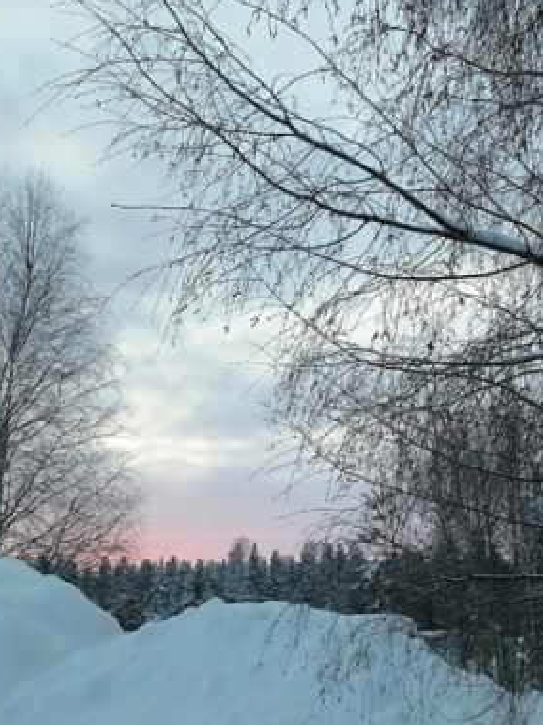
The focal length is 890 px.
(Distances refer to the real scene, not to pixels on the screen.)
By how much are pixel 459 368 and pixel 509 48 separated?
904mm

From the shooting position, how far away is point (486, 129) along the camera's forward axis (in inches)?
93.0

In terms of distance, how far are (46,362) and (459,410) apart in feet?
43.7

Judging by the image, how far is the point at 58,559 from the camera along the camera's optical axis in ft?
49.7

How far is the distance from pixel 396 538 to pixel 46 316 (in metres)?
13.3

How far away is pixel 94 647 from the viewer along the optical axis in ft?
22.7

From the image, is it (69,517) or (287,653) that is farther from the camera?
(69,517)

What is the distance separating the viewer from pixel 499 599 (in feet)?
8.12

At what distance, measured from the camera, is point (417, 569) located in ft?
8.30

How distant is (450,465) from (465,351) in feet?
1.02

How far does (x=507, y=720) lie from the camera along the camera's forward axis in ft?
9.38

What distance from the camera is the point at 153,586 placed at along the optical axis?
2221 inches

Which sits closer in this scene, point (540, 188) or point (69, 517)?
point (540, 188)

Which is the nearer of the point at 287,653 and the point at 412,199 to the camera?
the point at 412,199

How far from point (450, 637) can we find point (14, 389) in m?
12.8

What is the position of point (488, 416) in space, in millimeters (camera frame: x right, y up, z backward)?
(543, -132, -2231)

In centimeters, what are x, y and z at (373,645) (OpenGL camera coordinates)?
(35, -95, -310)

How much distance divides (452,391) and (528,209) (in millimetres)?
538

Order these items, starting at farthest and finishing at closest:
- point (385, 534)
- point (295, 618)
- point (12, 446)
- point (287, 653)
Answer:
point (12, 446)
point (287, 653)
point (295, 618)
point (385, 534)

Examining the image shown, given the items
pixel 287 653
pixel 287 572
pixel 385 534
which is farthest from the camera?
pixel 287 653

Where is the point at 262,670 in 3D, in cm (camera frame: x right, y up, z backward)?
(-5, -203, -616)

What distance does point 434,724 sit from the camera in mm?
5245

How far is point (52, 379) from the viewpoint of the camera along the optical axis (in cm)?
1487
